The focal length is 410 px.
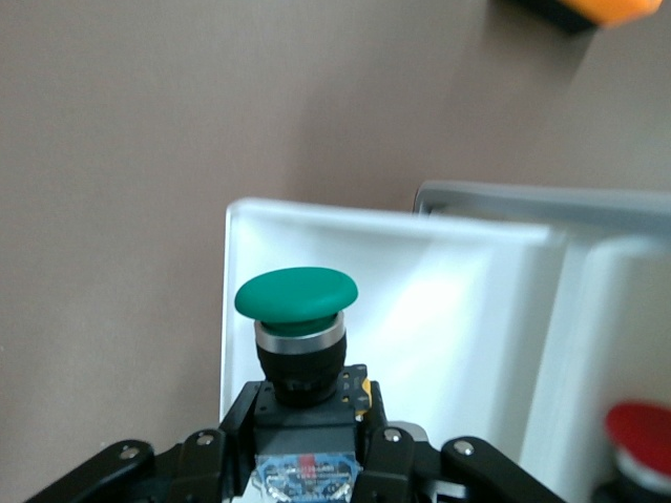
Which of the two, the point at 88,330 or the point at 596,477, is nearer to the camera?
the point at 596,477

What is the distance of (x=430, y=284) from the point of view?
9.84 inches

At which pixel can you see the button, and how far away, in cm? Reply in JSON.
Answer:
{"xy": [299, 330], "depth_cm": 12.0}

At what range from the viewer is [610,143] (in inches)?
12.38

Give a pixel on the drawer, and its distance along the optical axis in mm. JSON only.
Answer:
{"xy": [441, 335], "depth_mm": 258}

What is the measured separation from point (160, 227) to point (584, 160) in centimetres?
31.8

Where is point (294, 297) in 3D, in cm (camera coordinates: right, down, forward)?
(-1.2, 1.4, 12.2)

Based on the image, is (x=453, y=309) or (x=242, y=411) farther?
(x=453, y=309)

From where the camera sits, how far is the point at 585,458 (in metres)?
0.242

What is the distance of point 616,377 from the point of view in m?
0.228

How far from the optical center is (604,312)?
0.733 ft

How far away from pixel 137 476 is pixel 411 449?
7.1cm

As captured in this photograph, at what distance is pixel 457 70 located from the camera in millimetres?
277

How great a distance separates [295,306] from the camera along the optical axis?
119 mm

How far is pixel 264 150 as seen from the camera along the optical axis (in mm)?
267

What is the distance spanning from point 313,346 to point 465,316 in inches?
6.42

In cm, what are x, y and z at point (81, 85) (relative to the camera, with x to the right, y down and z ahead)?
(-15.0, -9.8, 23.8)

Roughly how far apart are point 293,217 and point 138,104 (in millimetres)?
118

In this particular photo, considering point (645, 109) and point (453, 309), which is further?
point (645, 109)
